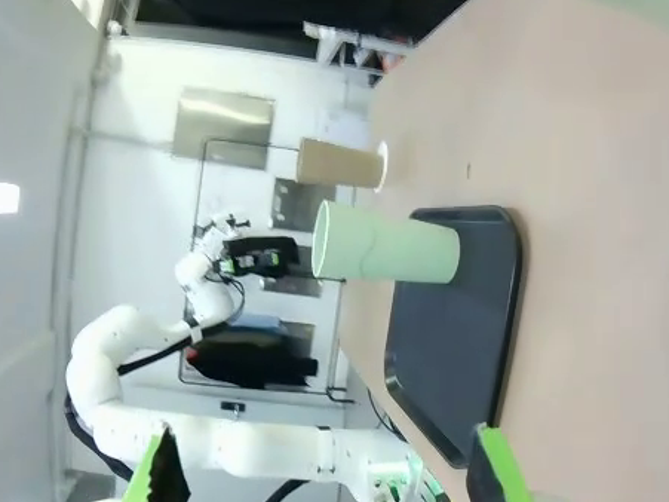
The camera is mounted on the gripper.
Distance from point <196, 380> to point <585, 452> (metres)? Number only.
4.23
Can you measure point <272, 67> to point <264, 27> (metres)? Number only.
1.78
Guess how far point <196, 380> is from the lens. Measure in metres. Number only.
4.25
Estimate the camera's range to point <272, 67>. Measure in metres. Number only.
4.26
Estimate the distance from the camera to point <49, 101>. Measure in metres. Number only.
3.25
Relative to the camera, is point <166, 104> farther off than point <264, 27>?
yes
